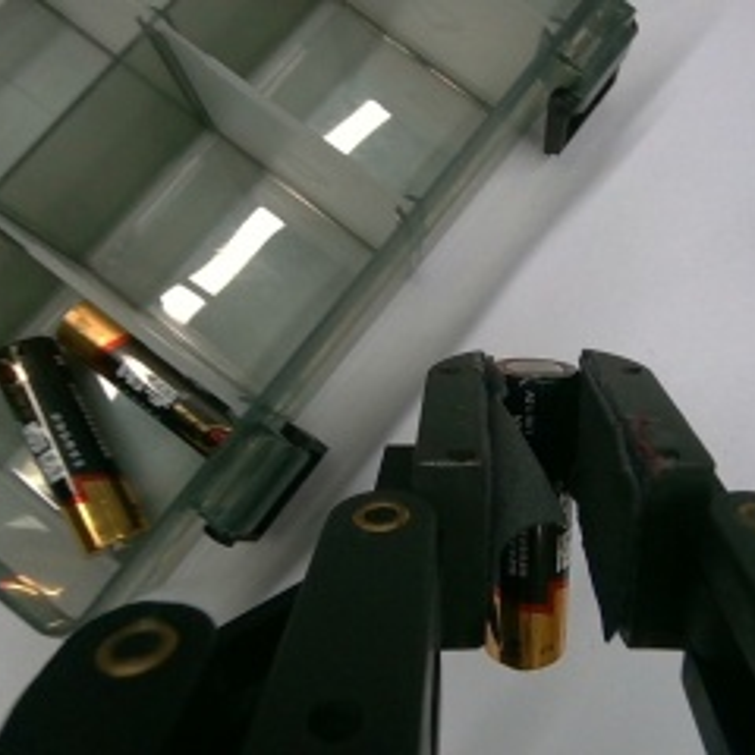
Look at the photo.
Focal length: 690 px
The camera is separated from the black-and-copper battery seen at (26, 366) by 14.5 cm.
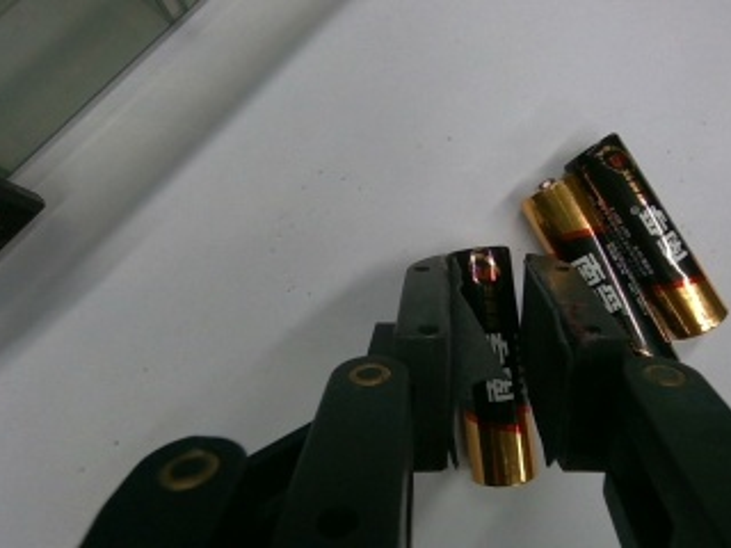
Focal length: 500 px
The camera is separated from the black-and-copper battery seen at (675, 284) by 10.9 cm.
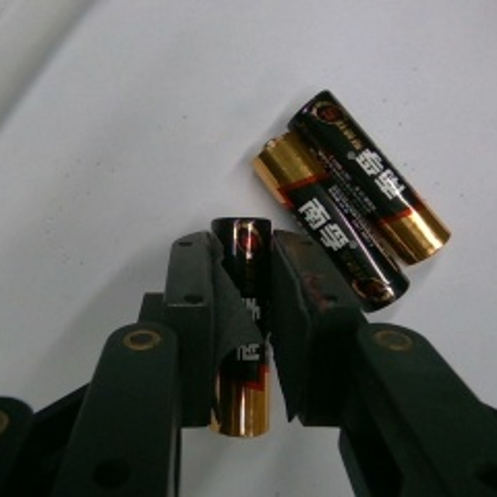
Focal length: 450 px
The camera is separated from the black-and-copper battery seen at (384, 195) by 11.0 cm.
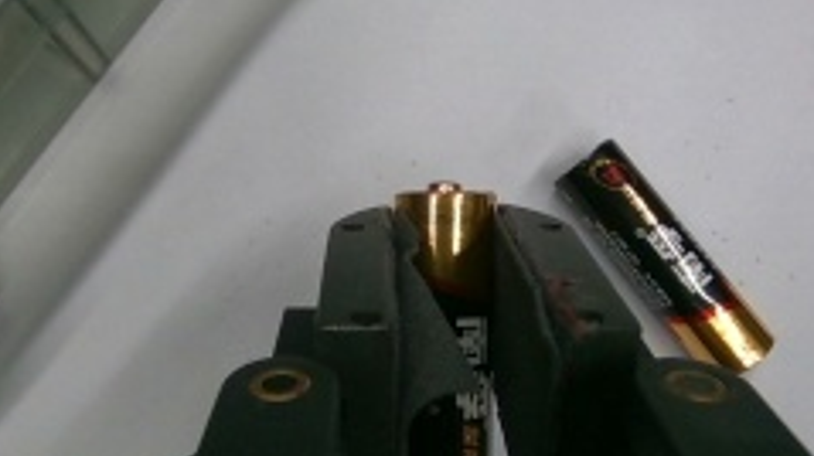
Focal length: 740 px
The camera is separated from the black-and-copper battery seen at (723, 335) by 13.4 cm.
